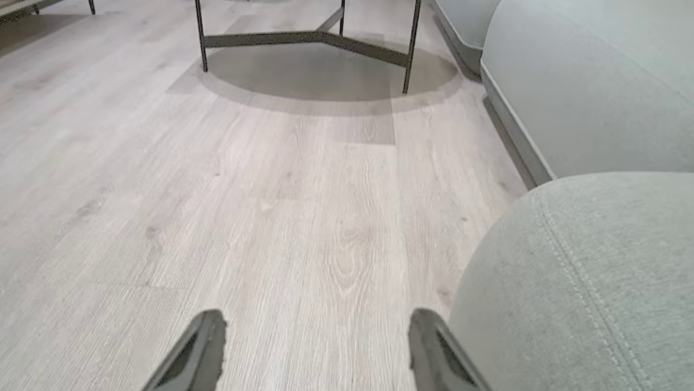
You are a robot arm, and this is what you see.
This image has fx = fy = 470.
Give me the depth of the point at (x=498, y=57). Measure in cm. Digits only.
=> 135.9
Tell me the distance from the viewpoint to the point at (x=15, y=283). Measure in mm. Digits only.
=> 730
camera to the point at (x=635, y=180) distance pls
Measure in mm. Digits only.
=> 383
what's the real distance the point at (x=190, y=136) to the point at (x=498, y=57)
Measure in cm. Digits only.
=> 86.8
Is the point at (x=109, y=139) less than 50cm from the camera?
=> No
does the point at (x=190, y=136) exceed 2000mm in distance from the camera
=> No
